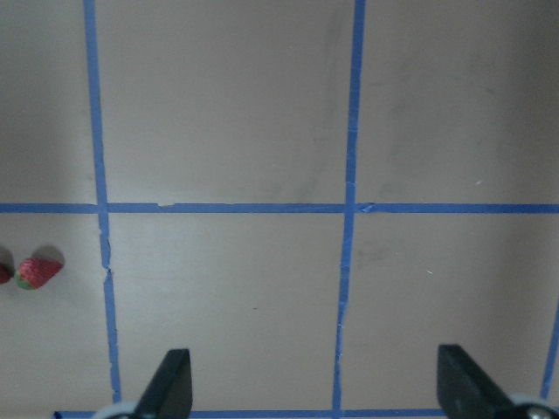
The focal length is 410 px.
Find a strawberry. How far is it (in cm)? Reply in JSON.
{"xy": [36, 271], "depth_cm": 38.4}
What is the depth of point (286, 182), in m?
0.396
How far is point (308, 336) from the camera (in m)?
0.434
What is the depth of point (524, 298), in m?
0.431
